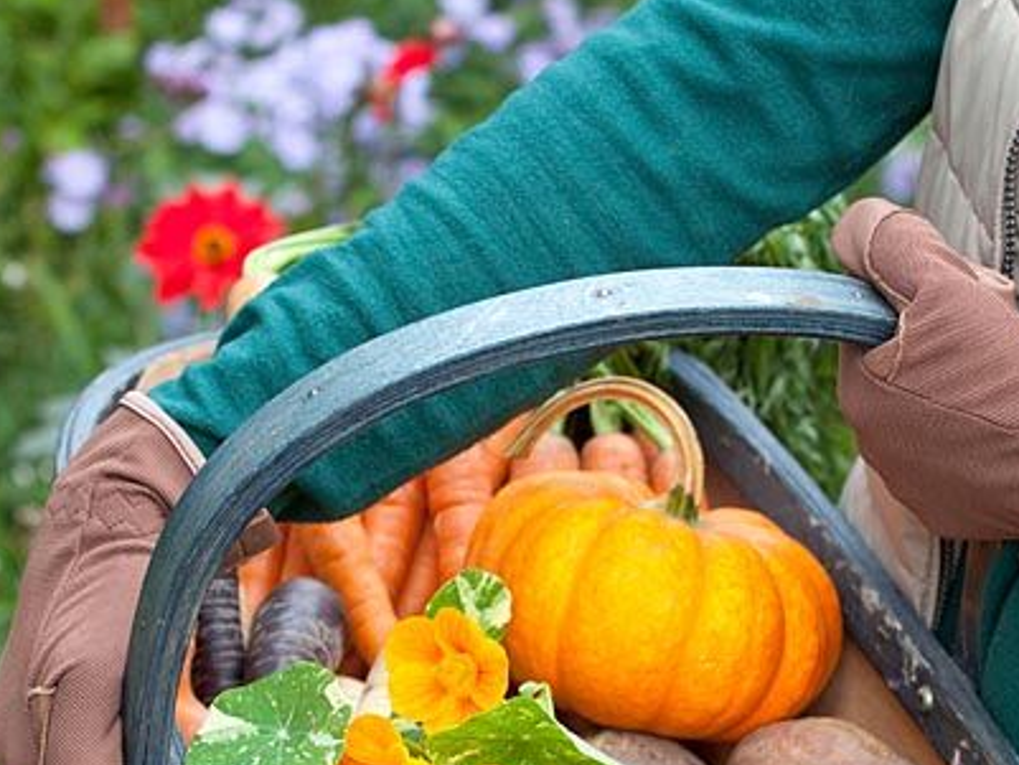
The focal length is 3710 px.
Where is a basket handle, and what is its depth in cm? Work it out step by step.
Position in the image: (374, 402)
Endpoints: (123, 700), (824, 273)
Apparent size = √((824 − 123)² + (700 − 273)²) = 821 px
Real size ≈ 26.3 cm
Distance from the camera = focal length × real size ÷ apparent size = 3710 × 26.3 ÷ 821 = 118.8 cm
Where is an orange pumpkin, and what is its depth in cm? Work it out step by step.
Position in the image: (656, 593)
Endpoints: (499, 491), (814, 695)
Apparent size = √((814 − 499)² + (695 − 491)²) = 375 px
Real size ≈ 13.9 cm
Distance from the camera = focal length × real size ÷ apparent size = 3710 × 13.9 ÷ 375 = 137.5 cm
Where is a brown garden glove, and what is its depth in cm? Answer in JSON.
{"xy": [85, 682], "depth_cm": 124.0}
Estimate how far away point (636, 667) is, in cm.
135.9
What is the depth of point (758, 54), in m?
1.348
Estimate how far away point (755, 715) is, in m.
1.396
